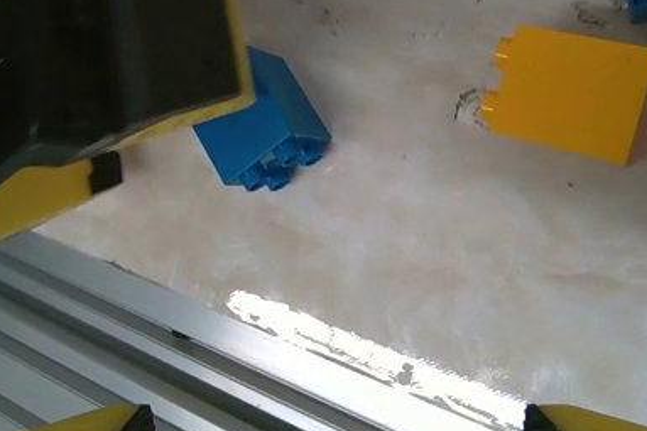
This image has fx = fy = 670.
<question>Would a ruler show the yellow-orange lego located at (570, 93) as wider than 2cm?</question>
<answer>yes</answer>
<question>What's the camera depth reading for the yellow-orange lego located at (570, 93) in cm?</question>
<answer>Relative to the camera, the yellow-orange lego located at (570, 93) sits at a depth of 18.2cm.</answer>
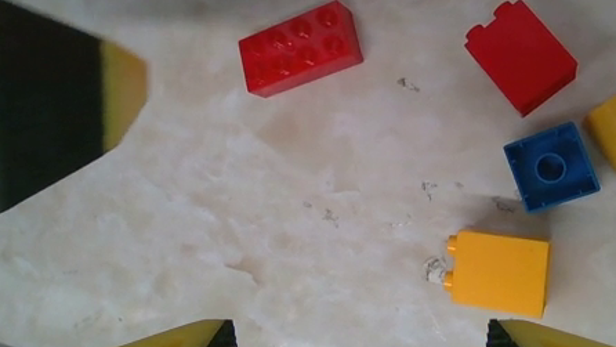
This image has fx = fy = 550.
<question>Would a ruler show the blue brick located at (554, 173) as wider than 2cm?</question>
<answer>yes</answer>
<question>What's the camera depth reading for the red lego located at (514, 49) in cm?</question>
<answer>Relative to the camera, the red lego located at (514, 49) sits at a depth of 23.6cm.</answer>
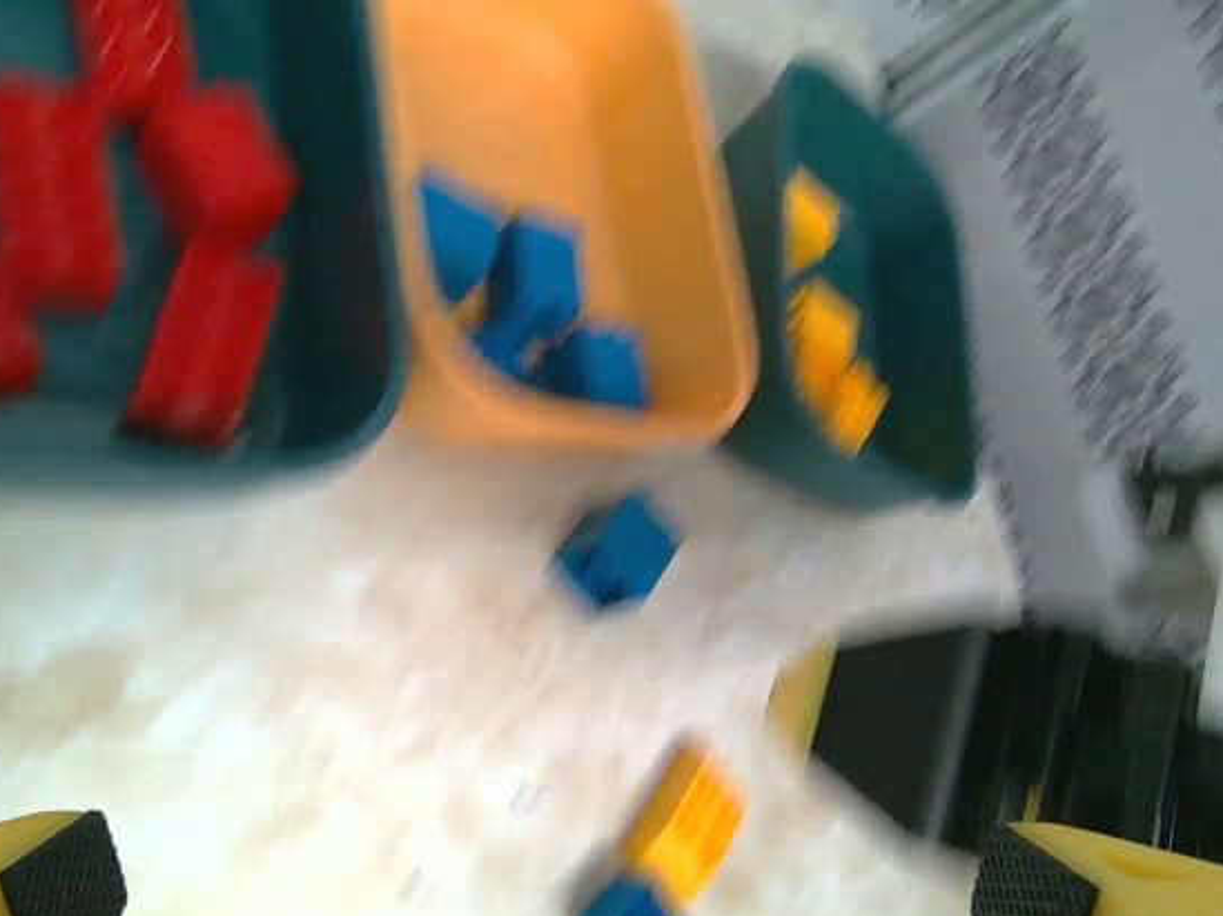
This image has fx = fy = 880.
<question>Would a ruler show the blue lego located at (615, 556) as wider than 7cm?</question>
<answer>no</answer>
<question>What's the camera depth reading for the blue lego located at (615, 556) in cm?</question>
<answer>Relative to the camera, the blue lego located at (615, 556) sits at a depth of 34.6cm.</answer>
